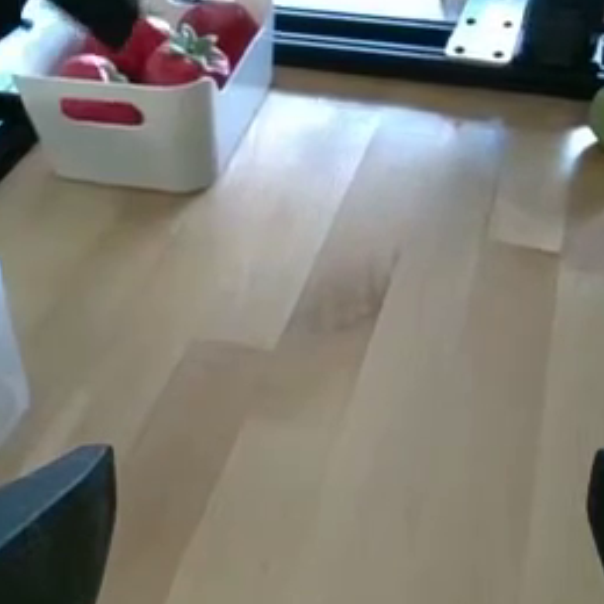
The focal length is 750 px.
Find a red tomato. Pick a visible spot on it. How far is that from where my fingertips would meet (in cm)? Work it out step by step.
Where the fingertips would meet: at (357, 482), depth ≈ 11.0 cm
Red tomato: at (221, 19), depth ≈ 56.3 cm
Ahead = object depth - fingertip depth = 56.3 - 11.0 = 45.3 cm
Right of the fingertips ≈ -6.0 cm
Down from the fingertips ≈ -26.8 cm
Straight-line distance = √(ahead² + right² + down²) = √(45.3² + (-6.0)² + (-26.8)²) = 53.0 cm
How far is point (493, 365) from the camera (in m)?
0.40
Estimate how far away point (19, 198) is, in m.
0.53
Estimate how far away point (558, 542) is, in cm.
32.9
